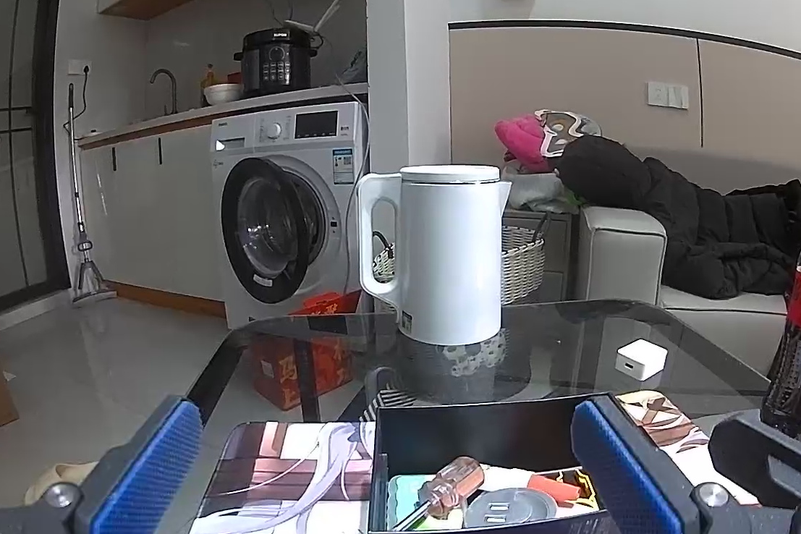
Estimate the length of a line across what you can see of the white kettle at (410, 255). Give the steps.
Real span: about 18.6 cm
Edge pixels: (359, 255), (501, 255)
Apparent span = 501 - 359 = 142 px
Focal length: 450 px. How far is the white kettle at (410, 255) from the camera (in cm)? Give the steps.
Distance = focal length * real span / apparent span = 450 * 18.6 / 142 = 58.9 cm
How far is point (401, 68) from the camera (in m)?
1.22
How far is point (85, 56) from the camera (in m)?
1.90
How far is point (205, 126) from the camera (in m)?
1.61
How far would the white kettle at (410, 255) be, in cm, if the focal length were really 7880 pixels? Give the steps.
Distance = focal length * real span / apparent span = 7880 * 18.6 / 142 = 1032.2 cm
